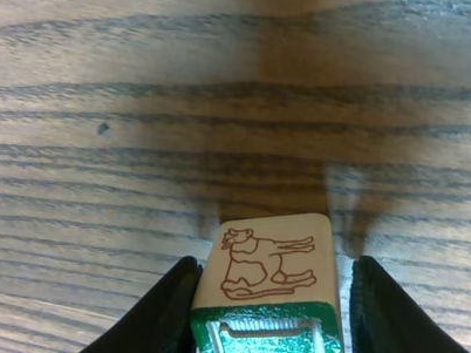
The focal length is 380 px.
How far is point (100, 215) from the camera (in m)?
0.11
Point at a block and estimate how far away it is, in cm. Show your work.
Location: (265, 306)
Endpoints: (199, 283), (336, 283)
Size in the image = 336 - 199 = 137 px
Actual size ~ 2.8 cm
Depth = focal length * actual size / size in the image = 380 * 2.8 / 137 = 7.8 cm
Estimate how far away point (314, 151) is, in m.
0.09
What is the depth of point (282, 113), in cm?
9.0
